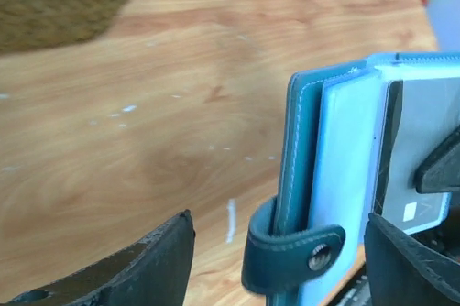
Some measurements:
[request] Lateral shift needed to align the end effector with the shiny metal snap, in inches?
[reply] right 0.5
